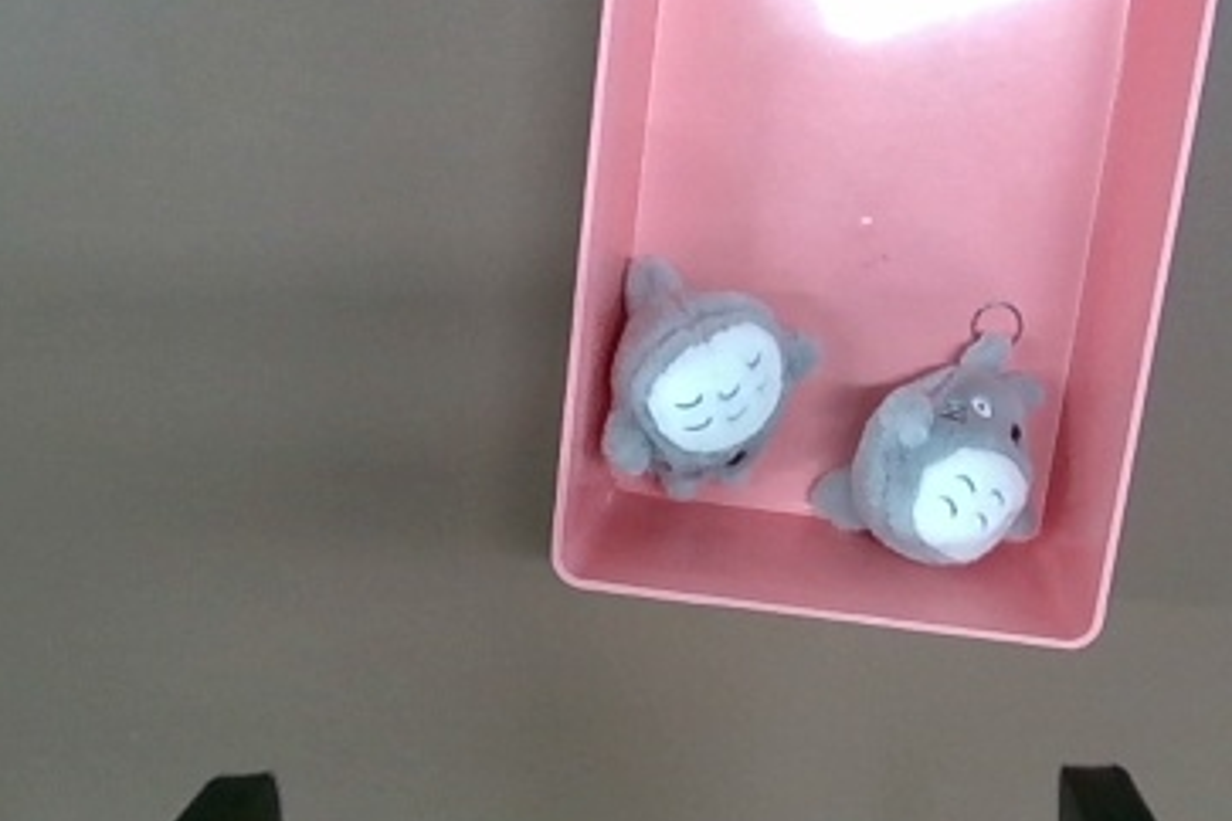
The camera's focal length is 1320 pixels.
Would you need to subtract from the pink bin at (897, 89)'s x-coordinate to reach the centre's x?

yes

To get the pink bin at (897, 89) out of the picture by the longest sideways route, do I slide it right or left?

left

